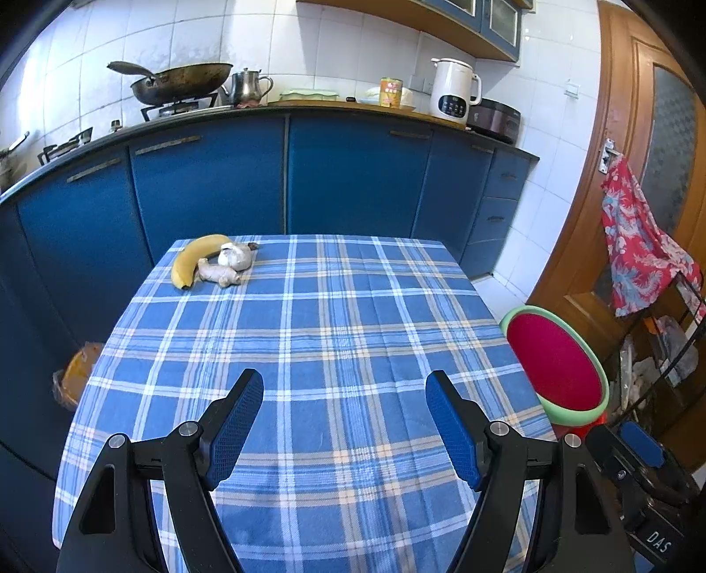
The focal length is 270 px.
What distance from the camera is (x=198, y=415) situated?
217 millimetres

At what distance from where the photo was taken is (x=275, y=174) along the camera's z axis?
0.604 m

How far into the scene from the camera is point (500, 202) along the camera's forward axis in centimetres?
111.1

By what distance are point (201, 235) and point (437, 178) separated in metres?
0.769

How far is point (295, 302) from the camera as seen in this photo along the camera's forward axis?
1.174 feet

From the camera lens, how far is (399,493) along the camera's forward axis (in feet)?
0.603

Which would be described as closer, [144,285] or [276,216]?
[144,285]

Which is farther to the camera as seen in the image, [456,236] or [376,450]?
[456,236]

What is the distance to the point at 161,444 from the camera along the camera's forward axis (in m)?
0.063

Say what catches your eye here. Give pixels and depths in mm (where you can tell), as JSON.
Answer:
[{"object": "blue plaid tablecloth", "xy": [344, 335], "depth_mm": 321}, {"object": "wok", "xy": [181, 82]}, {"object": "knobbly ginger root", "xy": [219, 274], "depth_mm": 360}, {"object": "yellow banana", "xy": [190, 258], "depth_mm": 371}, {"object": "garlic bulb", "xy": [236, 256], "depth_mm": 381}]

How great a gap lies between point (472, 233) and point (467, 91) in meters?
0.654

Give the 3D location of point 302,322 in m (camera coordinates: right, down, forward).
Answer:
(-0.054, 0.026, 0.330)

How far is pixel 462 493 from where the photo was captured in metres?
0.182

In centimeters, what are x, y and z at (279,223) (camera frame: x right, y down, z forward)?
(-18.0, -21.0, 69.7)

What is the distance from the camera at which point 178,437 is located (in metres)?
0.064

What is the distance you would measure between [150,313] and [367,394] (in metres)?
0.310

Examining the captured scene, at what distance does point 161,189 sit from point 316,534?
26.61 inches

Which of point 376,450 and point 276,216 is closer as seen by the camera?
point 376,450
